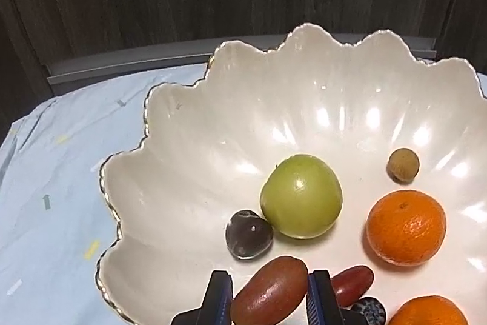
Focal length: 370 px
If a robot asked for the item further left, in the camera's view, chose wrongly, which did it take, the red date at (351, 283) or the dark grape at (248, 233)?
A. the red date B. the dark grape
A.
If a sheet slid horizontally across the camera's lens and covered the reddish-brown oblong fruit at (268, 301) before the red date at (351, 283), which side did it come in from, left or right?
A. left B. right
A.
If a sensor reports each object's distance from the lens in meters, which reading would be lower, the reddish-brown oblong fruit at (268, 301) or the green fruit at (301, 196)?
A. the green fruit B. the reddish-brown oblong fruit
B.
Suppose the reddish-brown oblong fruit at (268, 301) were placed in the red date at (351, 283)'s spot. Would it appear larger in the camera image than it does now?
A. yes B. no
B.
If we cropped this photo down to only its right half, would the part of the light blue cloth at (30, 248) still be in it?
A. yes B. no
B.
